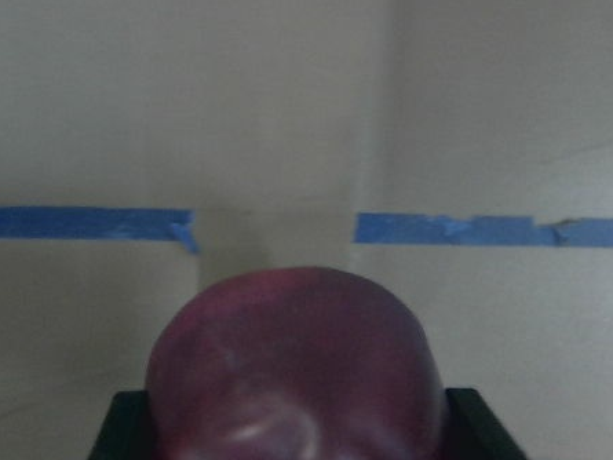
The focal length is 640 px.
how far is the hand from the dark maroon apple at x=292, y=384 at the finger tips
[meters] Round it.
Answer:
Around 0.02 m.
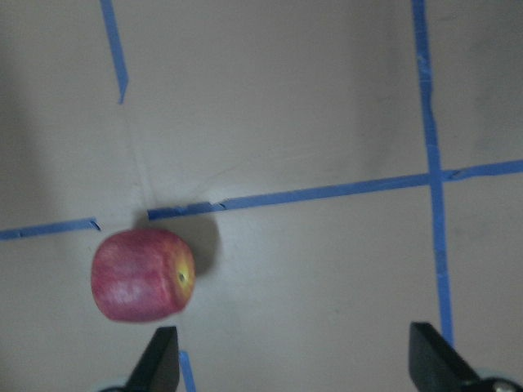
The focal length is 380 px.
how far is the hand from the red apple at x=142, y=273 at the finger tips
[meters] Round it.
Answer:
Around 0.16 m.
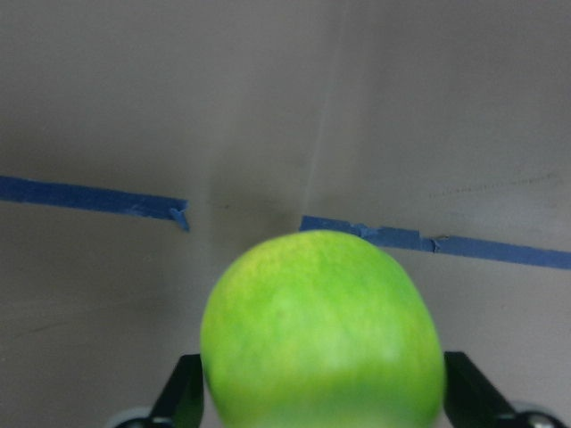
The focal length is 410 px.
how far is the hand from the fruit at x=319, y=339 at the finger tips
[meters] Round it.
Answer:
Around 0.03 m.
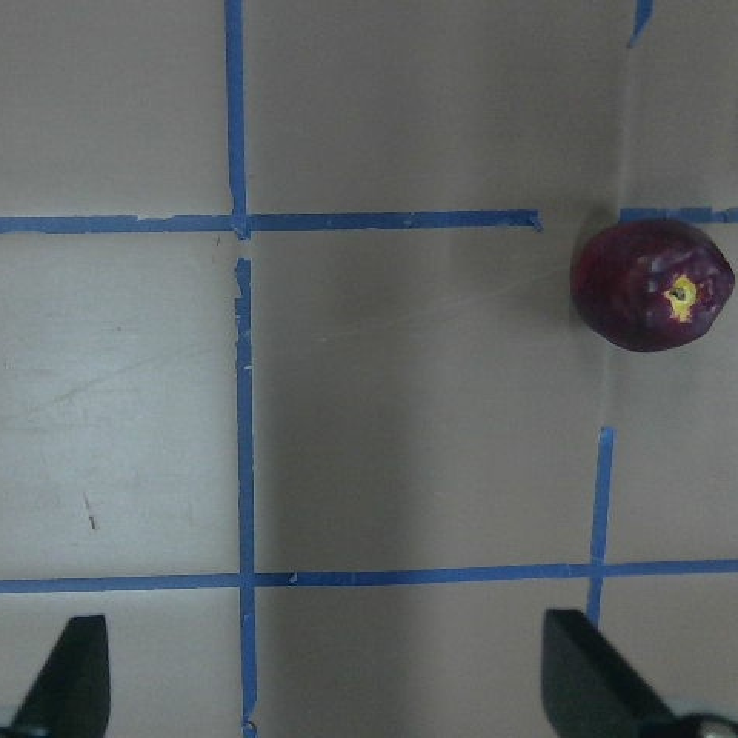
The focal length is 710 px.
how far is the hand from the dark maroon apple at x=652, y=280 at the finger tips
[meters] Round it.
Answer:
Around 0.32 m.
